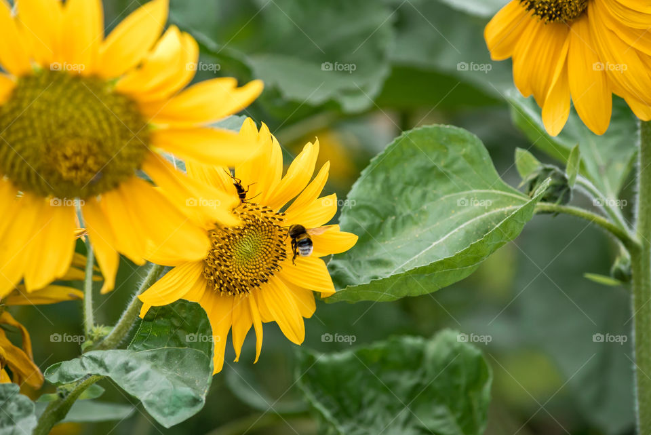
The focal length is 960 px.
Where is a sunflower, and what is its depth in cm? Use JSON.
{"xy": [260, 249], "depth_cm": 39.8}
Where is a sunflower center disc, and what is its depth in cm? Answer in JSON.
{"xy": [246, 251], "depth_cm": 39.5}
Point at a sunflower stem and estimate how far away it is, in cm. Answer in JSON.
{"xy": [89, 291], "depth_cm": 38.8}
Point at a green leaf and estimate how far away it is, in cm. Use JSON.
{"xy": [426, 217], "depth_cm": 42.8}
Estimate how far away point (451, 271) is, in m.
0.392
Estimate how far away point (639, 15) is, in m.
0.383
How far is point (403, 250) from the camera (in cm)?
41.3
